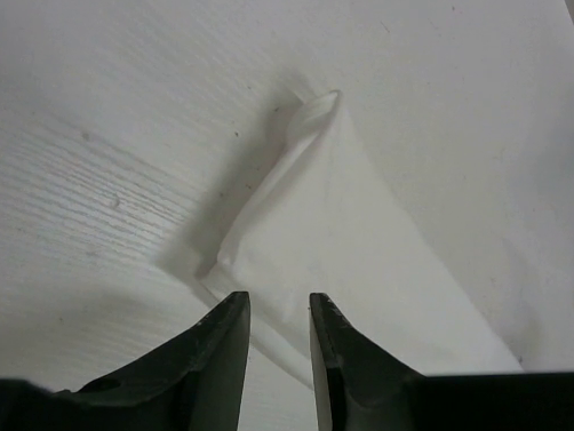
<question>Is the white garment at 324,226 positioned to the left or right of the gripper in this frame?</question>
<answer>Right.</answer>
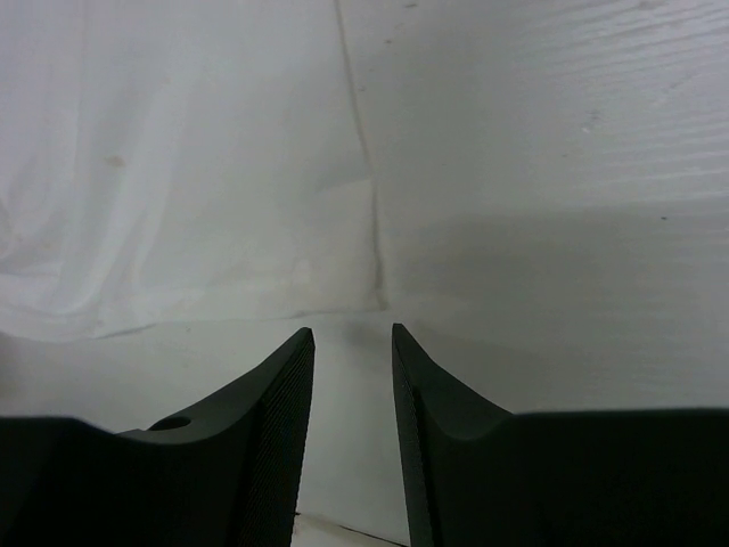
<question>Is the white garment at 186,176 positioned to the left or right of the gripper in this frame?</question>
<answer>Left.</answer>
